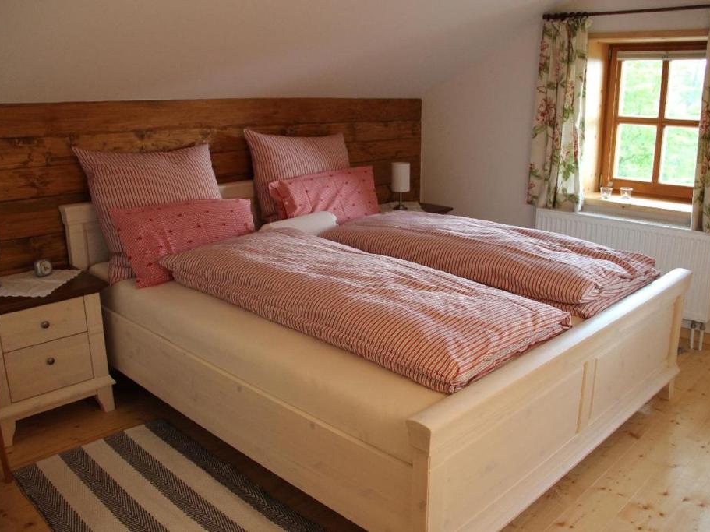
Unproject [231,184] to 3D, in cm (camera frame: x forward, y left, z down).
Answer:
(339, 62, -41)

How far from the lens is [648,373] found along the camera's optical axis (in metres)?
2.63

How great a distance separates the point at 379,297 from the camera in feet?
6.85

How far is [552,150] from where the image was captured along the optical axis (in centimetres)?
376

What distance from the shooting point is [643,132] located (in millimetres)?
3790

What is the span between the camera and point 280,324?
220cm

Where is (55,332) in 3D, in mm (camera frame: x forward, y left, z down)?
(2531, 1129, 253)

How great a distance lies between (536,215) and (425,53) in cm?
114

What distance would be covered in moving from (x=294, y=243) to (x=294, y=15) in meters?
0.94

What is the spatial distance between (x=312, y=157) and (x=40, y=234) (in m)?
1.37

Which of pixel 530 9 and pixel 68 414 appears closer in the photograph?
pixel 68 414

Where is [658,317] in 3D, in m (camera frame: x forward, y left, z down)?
(2.58, -1.17, 0.20)

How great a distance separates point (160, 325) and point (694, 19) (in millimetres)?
2852

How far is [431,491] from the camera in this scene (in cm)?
160

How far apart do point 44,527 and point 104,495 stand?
203mm

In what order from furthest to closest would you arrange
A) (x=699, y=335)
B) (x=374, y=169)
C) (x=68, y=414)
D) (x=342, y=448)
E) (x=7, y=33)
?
1. (x=374, y=169)
2. (x=699, y=335)
3. (x=68, y=414)
4. (x=7, y=33)
5. (x=342, y=448)

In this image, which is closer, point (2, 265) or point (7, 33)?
point (7, 33)

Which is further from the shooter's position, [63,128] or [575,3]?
[575,3]

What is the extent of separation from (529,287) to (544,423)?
559 millimetres

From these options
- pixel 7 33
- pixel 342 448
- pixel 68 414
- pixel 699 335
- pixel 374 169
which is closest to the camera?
pixel 342 448

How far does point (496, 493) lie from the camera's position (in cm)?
187

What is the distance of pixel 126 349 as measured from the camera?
2696 millimetres

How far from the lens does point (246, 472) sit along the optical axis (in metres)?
2.33
